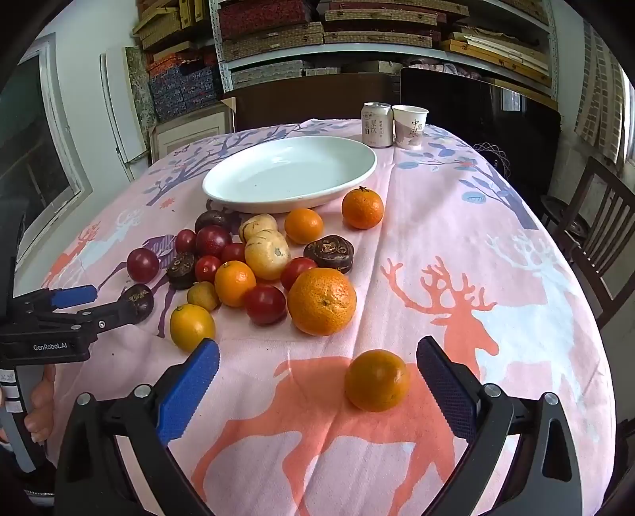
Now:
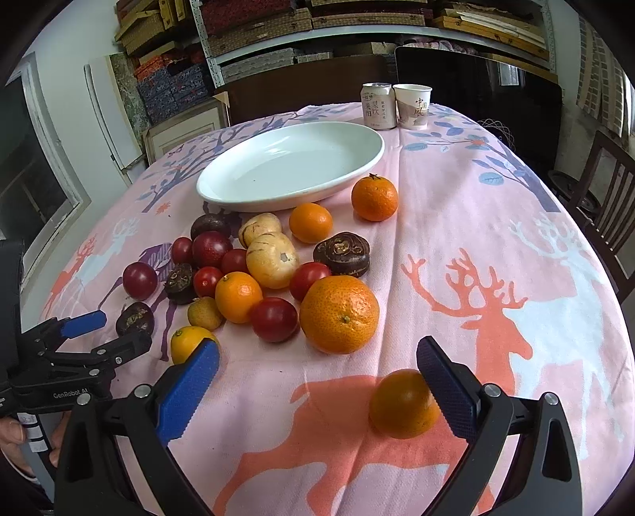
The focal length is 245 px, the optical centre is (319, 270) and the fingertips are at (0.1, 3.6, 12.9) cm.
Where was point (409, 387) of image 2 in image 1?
[380, 364]
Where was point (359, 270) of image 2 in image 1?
[343, 268]
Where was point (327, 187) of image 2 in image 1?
[321, 196]
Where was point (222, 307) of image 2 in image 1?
[220, 290]
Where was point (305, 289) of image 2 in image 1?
[294, 278]
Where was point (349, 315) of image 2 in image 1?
[329, 299]
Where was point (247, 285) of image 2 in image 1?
[244, 272]
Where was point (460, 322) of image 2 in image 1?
[430, 318]
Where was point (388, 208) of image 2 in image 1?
[374, 218]
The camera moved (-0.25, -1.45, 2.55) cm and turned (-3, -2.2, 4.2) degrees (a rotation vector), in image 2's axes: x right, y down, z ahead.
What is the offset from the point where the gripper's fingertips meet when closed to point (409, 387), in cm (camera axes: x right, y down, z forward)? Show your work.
Match in image 1: (380, 364)
Lens distortion: too large to triangulate
Estimated depth ≈ 10.2 cm
Right of the camera ≈ 4.3 cm
Down from the camera ≈ 5.6 cm
From the fingertips = (right, down, depth) − fingertips = (4.3, 5.6, 10.2) − (0.1, 3.6, 12.9) = (4.2, 2.0, -2.7) cm
Between the fingers? maybe
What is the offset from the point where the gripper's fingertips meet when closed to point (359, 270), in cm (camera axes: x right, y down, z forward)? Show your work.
Match in image 1: (343, 268)
Lens distortion: small
Corrected for the turn = (343, 268) rotated by (3, 2.2, -4.2) degrees = (352, 253)
Parallax in y = 253 − 270 = -17 px
Pixels from centre = 253 − 270 = -17 px
Depth = (focal length × move down − pixels from centre × move ahead) ÷ parallax = (245 × (-1.45) − (-17) × 2.55) ÷ (-17) = (-355.25 − (-43.35)) ÷ (-17) = -311.9 ÷ (-17) = 18.3 cm
Right of the camera = (x − centre x) × depth ÷ focal length = (359 − 319) × 18.3 ÷ 245 = 3.0 cm
Down from the camera = (y − centre y) × depth ÷ focal length = (270 − 270) × 18.3 ÷ 245 = 0.0 cm
From the fingertips = (right, down, depth) − fingertips = (3.0, 0.0, 18.3) − (0.1, 3.6, 12.9) = (2.9, -3.6, 5.4) cm
Between the fingers? no
